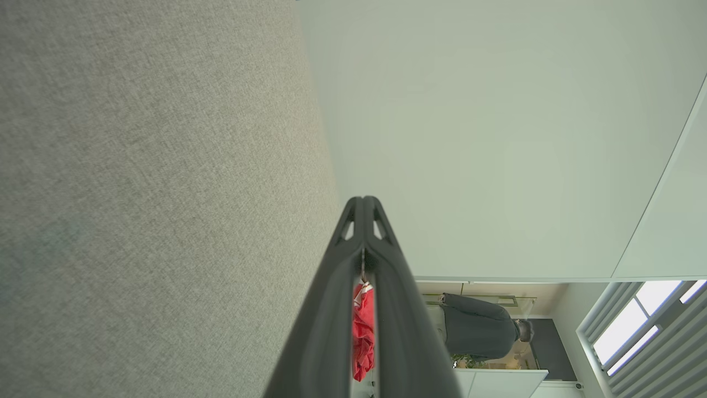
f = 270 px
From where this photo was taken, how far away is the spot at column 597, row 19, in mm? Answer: The spot at column 597, row 19 sits about 504 millimeters away.
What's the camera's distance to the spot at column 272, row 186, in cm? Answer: About 23.2 centimeters.
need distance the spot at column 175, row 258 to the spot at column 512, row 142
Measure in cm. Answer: ~72.1 centimeters
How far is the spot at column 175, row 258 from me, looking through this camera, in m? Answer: 0.146 meters or so.
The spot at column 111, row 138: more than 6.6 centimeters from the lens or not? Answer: Yes.
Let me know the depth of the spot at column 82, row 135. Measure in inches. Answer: 4.1 inches.
